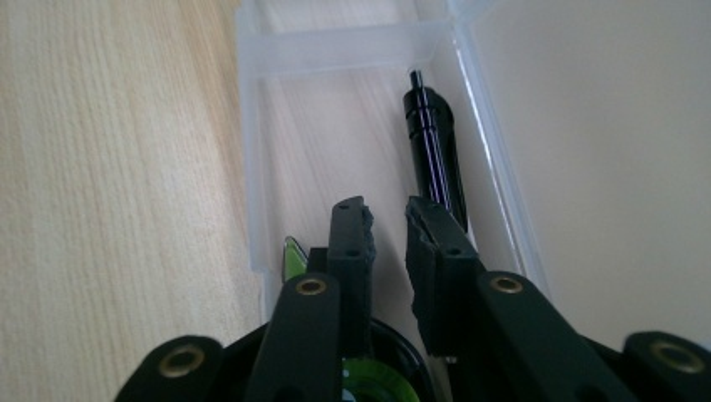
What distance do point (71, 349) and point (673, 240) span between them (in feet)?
0.634

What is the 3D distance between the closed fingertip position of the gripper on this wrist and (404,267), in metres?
0.015

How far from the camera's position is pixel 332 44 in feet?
0.461

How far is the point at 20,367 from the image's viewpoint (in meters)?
0.102

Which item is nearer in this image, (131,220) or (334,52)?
(131,220)

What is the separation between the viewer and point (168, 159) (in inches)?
4.85

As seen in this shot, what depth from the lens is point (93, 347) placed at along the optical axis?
104 mm

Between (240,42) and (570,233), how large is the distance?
138 mm

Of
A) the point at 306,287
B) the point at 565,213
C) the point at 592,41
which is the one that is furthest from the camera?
the point at 592,41

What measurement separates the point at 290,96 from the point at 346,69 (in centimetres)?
2.4

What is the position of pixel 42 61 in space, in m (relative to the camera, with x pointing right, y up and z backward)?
(-0.114, 0.051, -0.132)

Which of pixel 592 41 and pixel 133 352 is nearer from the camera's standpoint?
pixel 133 352

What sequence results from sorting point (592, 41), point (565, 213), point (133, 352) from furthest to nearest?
point (592, 41)
point (565, 213)
point (133, 352)

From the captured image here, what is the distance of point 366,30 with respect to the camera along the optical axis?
14.2 centimetres

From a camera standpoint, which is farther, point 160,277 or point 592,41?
point 592,41

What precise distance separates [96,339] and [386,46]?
0.453 ft

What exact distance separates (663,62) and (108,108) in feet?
0.703

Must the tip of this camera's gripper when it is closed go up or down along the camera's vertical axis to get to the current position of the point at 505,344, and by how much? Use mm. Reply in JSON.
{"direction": "down", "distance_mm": 16}

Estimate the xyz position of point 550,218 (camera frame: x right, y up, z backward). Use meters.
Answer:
(0.067, -0.006, -0.124)

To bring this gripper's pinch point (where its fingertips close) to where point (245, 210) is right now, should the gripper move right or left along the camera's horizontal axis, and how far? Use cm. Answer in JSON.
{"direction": "left", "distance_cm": 4.5}

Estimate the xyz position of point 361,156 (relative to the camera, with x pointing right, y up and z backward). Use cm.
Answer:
(0.2, 1.5, -12.7)

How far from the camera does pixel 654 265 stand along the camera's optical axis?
0.120 metres

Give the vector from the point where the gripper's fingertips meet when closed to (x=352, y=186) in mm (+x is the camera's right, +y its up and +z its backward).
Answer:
(-9, 11, -11)

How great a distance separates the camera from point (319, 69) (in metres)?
0.137

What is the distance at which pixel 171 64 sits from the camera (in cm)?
13.5

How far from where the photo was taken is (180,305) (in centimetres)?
10.9

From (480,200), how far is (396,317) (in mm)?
55
